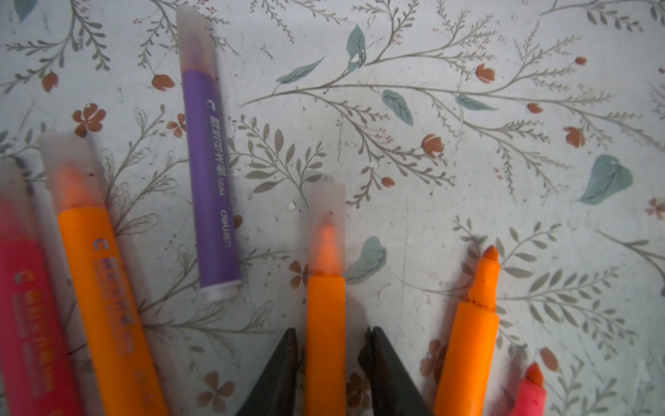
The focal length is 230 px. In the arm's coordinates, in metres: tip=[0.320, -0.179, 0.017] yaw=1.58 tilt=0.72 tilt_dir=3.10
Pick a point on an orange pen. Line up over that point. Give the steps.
Orange pen: pixel (462, 384)
Where the gripper would land: (332, 339)
Offset right in the image ≈ 0.048 m
Offset up in the image ≈ -0.013 m
Image right, in the arm's axes = (cos(yaw), sin(yaw)) = (cos(1.58), sin(1.58)) = (-0.009, 1.000)
Image up, in the arm's axes = (-sin(yaw), cos(yaw)) = (-1.000, -0.009)
Move = offset right × image right + offset up × image up = 0.048 × (-0.009, 1.000) + (-0.013) × (-1.000, -0.009) = (0.013, 0.048) m
New position = tip + move = (0.320, -0.179) + (0.013, 0.048) = (0.333, -0.131) m
Length of the move = √(0.013² + 0.048²) = 0.050 m
Lined up before the move (within 0.02 m)? 0.050 ≥ 0.02, so no
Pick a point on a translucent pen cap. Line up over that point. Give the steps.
Translucent pen cap: pixel (72, 181)
Where the gripper would land: (332, 339)
Offset right in the image ≈ -0.110 m
Offset up in the image ≈ 0.060 m
Image right, in the arm's axes = (cos(yaw), sin(yaw)) = (cos(1.58), sin(1.58)) = (-0.009, 1.000)
Image up, in the arm's axes = (-sin(yaw), cos(yaw)) = (-1.000, -0.009)
Move = offset right × image right + offset up × image up = -0.110 × (-0.009, 1.000) + 0.060 × (-1.000, -0.009) = (-0.059, -0.111) m
New position = tip + move = (0.320, -0.179) + (-0.059, -0.111) = (0.261, -0.290) m
Length of the move = √((-0.059)² + (-0.111)²) = 0.126 m
Lined up before the move (within 0.02 m)? 0.126 ≥ 0.02, so no
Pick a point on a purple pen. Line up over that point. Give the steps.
Purple pen: pixel (206, 136)
Where the gripper would land: (332, 339)
Offset right in the image ≈ -0.055 m
Offset up in the image ≈ 0.080 m
Image right, in the arm's axes = (cos(yaw), sin(yaw)) = (cos(1.58), sin(1.58)) = (-0.009, 1.000)
Image up, in the arm's axes = (-sin(yaw), cos(yaw)) = (-1.000, -0.009)
Move = offset right × image right + offset up × image up = -0.055 × (-0.009, 1.000) + 0.080 × (-1.000, -0.009) = (-0.080, -0.056) m
New position = tip + move = (0.320, -0.179) + (-0.080, -0.056) = (0.240, -0.235) m
Length of the move = √((-0.080)² + (-0.056)²) = 0.098 m
Lined up before the move (within 0.02 m)? 0.098 ≥ 0.02, so no
